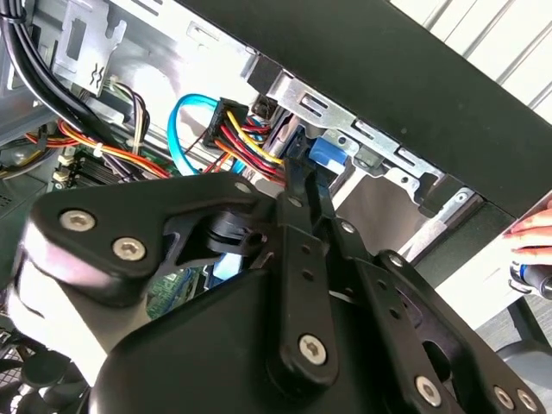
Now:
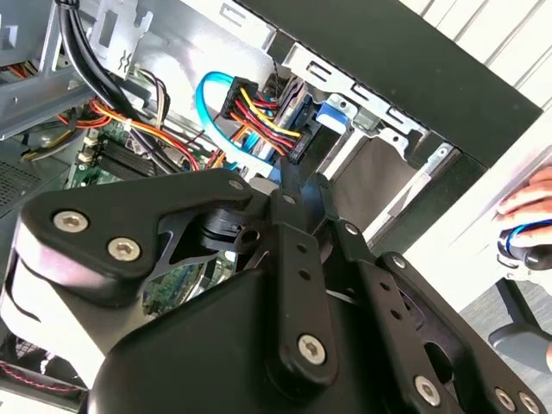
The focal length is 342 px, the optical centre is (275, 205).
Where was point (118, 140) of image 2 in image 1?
[97, 157]
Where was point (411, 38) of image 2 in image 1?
[428, 66]
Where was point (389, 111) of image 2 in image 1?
[398, 151]
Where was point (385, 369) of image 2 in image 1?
on the gripper
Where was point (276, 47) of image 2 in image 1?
[259, 75]
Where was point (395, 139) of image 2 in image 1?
[404, 180]
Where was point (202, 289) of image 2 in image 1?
hidden
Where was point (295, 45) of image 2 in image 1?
[283, 71]
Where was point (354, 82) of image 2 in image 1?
[355, 118]
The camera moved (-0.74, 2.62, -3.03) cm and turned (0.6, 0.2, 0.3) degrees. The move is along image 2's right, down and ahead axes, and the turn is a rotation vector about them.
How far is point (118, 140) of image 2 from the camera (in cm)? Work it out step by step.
In image 1: (97, 157)
Lens distortion: small
Without the rotation = (97, 157) rotated by (-0.6, -0.2, -0.3) degrees = (95, 161)
Parallax in x = 95 − 118 = -23 px
Pixels from centre = 95 − 275 = -180 px
Depth = (focal length × move right − pixels from centre × move ahead) ÷ parallax = (342 × (-0.74) − (-180) × (-3.03)) ÷ (-23) = (-253.08 − 545.4) ÷ (-23) = -798.48 ÷ (-23) = 34.7 cm
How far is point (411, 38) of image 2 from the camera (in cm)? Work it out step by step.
In image 1: (428, 66)
Lens distortion: small
Without the rotation = (428, 66) rotated by (-0.6, -0.2, -0.3) degrees = (425, 70)
Parallax in y = 70 − 38 = 32 px
Pixels from centre = 70 − 205 = -135 px
Depth = (focal length × move down − pixels from centre × move ahead) ÷ parallax = (342 × 2.62 − (-135) × (-3.03)) ÷ 32 = (896.04 − 409.05) ÷ 32 = 486.99 ÷ 32 = 15.2 cm
